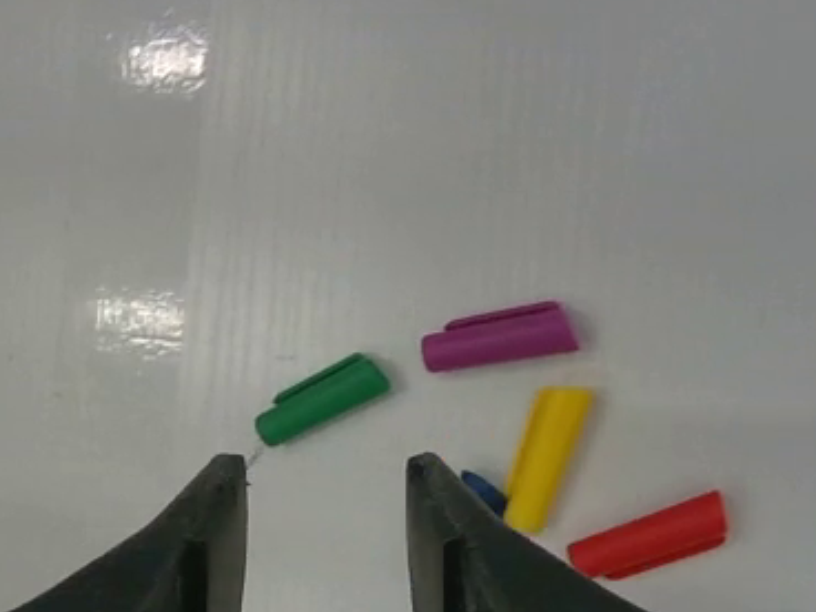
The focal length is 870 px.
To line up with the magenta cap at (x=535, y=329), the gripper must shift right.
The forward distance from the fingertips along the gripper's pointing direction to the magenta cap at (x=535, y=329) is 0.074 meters.
